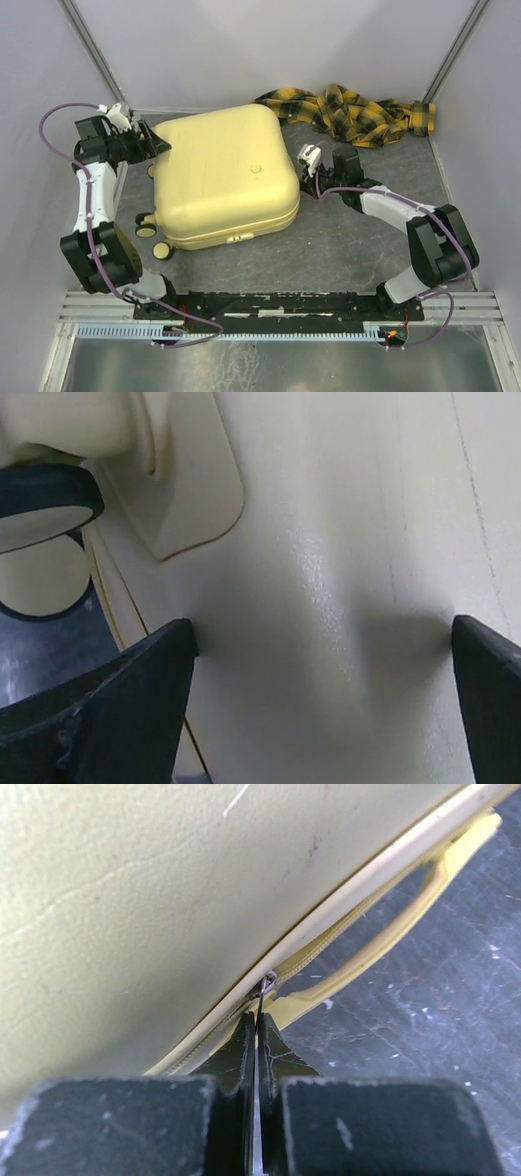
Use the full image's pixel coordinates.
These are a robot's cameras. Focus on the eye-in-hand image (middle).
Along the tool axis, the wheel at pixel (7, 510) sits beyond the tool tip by 1.3 cm.
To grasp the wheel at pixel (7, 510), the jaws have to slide left.
